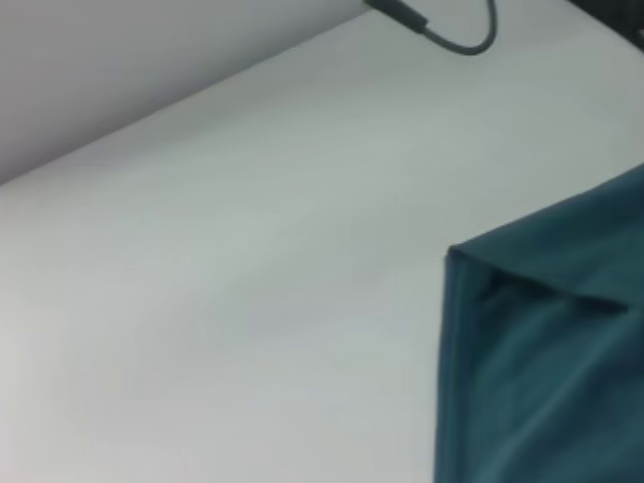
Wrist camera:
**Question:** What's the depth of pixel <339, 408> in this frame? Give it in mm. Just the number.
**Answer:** 463

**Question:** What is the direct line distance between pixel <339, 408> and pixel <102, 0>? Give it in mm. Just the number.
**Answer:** 398

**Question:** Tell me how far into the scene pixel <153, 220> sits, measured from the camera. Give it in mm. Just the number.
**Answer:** 659

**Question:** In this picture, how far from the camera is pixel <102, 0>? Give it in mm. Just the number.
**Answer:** 763

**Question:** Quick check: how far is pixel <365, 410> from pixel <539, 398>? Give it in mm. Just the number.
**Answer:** 73

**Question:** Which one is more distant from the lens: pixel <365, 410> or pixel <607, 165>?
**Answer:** pixel <607, 165>

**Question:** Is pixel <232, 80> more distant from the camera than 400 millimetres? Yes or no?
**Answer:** yes

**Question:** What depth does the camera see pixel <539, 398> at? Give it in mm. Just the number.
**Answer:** 414

